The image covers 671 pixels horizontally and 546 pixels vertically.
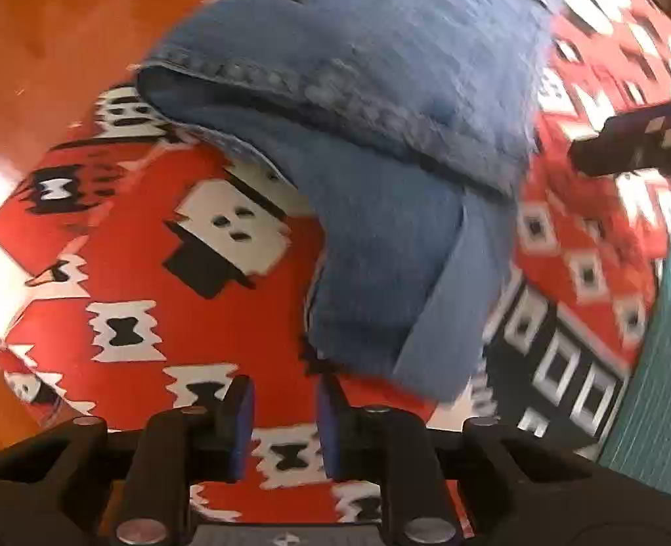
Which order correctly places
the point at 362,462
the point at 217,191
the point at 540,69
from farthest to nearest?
the point at 540,69
the point at 217,191
the point at 362,462

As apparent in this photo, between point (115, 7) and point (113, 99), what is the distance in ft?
2.642

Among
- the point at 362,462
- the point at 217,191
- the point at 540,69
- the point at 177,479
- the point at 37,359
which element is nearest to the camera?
the point at 177,479

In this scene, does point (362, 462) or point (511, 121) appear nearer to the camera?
point (362, 462)

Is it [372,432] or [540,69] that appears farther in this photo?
[540,69]

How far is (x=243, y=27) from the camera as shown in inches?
8.00

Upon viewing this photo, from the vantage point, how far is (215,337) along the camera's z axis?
0.202 m

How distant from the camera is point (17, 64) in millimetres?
741

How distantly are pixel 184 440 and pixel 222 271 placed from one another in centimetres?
12.8

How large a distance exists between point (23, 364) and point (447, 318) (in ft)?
0.611

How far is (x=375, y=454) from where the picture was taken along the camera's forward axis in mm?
93

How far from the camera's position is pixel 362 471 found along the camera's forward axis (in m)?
0.096

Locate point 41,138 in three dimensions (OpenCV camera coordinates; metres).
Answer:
(-0.507, -0.237, 0.718)

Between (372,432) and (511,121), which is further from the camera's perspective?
(511,121)

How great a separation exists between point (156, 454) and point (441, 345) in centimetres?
13.5

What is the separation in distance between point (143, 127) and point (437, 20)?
160 mm

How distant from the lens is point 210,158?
220 mm

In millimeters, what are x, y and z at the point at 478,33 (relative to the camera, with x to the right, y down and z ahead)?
(80, -129, 236)

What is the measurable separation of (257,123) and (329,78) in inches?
1.48

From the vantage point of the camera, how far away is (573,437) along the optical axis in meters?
0.231

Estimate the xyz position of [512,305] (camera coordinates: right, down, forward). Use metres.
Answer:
(0.091, 0.017, 0.240)

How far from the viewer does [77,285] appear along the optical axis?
0.192 m

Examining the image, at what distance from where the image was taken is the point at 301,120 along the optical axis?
20.2 cm
